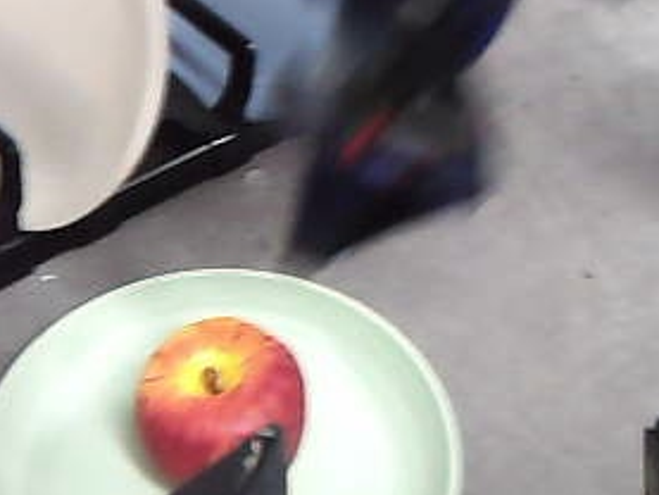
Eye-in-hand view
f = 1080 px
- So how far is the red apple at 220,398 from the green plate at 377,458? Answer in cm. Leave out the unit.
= 8.8
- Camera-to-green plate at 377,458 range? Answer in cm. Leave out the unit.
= 49.8
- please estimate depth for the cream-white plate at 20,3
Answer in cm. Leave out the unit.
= 56.3
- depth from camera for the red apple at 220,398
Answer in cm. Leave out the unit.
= 45.1
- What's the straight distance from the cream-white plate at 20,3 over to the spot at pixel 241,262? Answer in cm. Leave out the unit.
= 16.9
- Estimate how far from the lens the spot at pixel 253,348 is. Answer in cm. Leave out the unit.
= 46.2
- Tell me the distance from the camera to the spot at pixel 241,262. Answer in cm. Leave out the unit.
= 58.6
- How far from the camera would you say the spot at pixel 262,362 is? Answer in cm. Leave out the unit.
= 46.0
